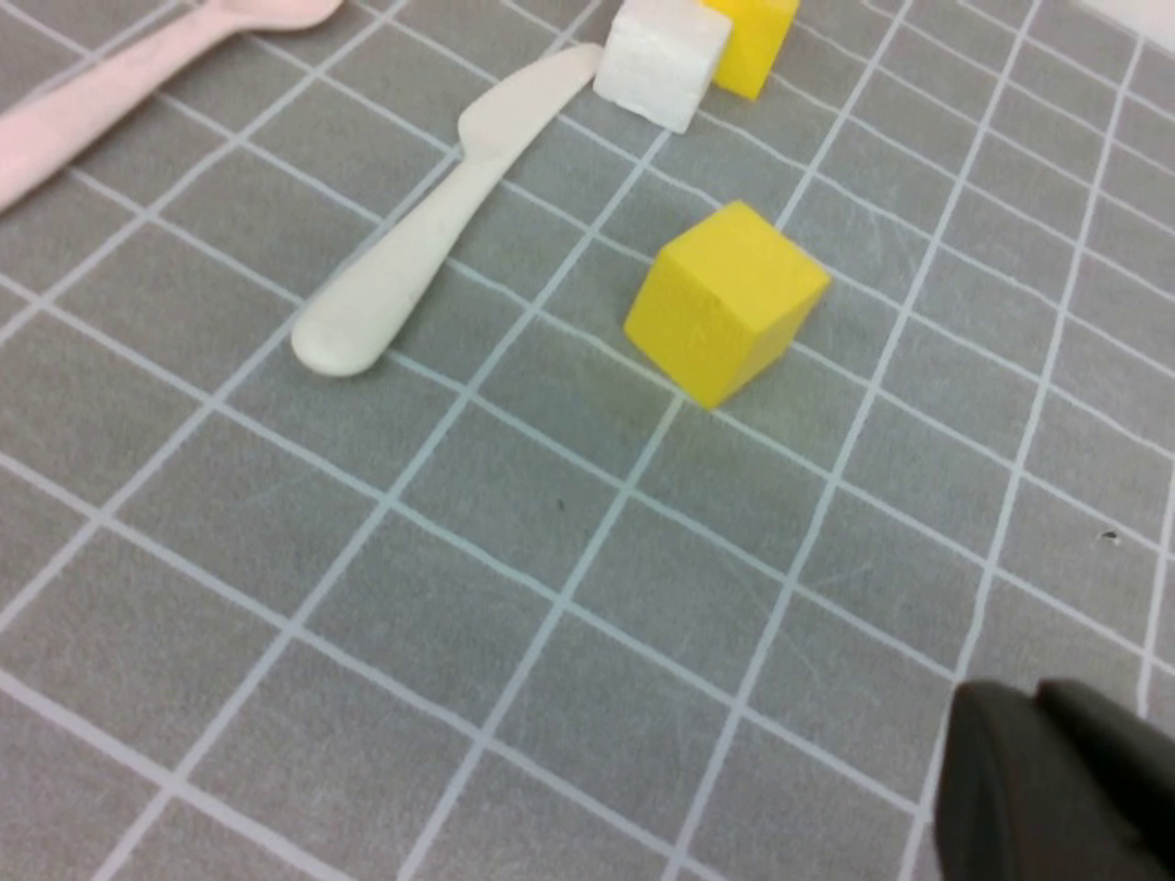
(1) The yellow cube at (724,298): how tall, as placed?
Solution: 36 mm.
